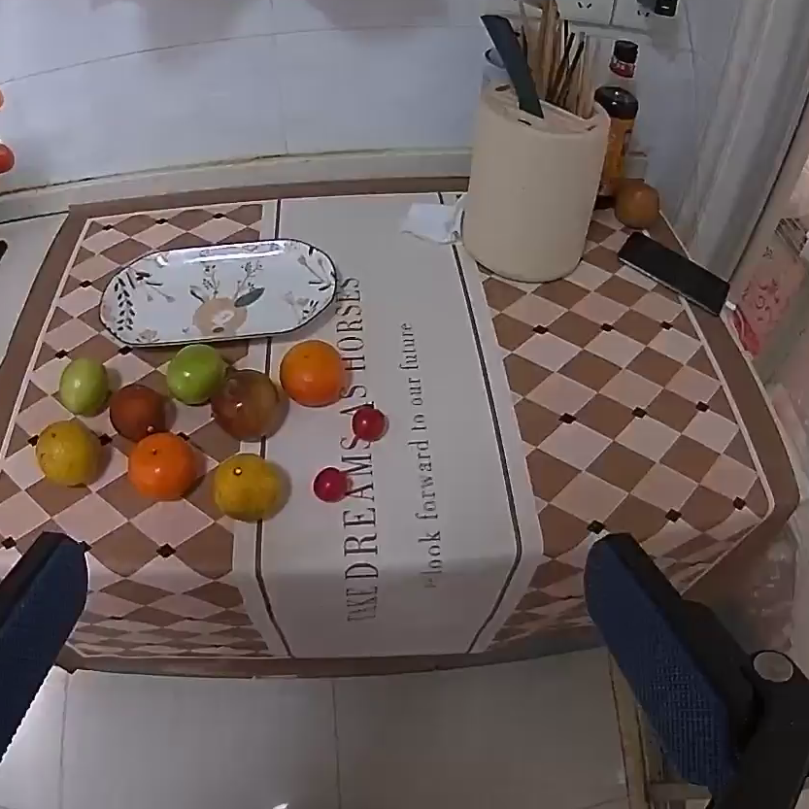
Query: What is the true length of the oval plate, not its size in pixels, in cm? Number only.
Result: 27.8
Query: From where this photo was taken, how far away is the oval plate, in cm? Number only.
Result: 69.3
